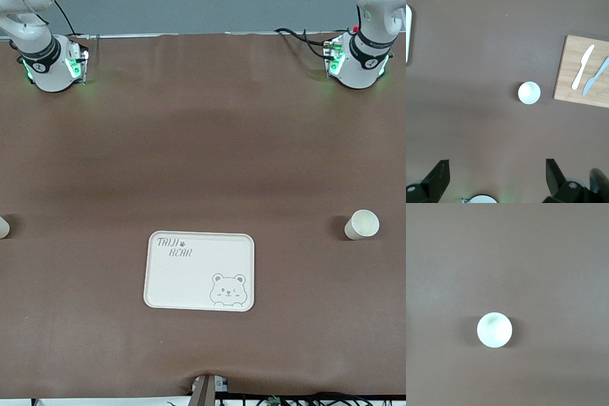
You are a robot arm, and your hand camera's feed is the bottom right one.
For my lab report, what is the width of the cup at 493,330?
A. 35.5 centimeters
B. 16.8 centimeters
C. 75.1 centimeters
D. 7.9 centimeters
Answer: D.
Depth of the cup at 493,330 from the viewer?
A. 53.6 centimeters
B. 28.0 centimeters
C. 102.5 centimeters
D. 14.7 centimeters
Answer: A.
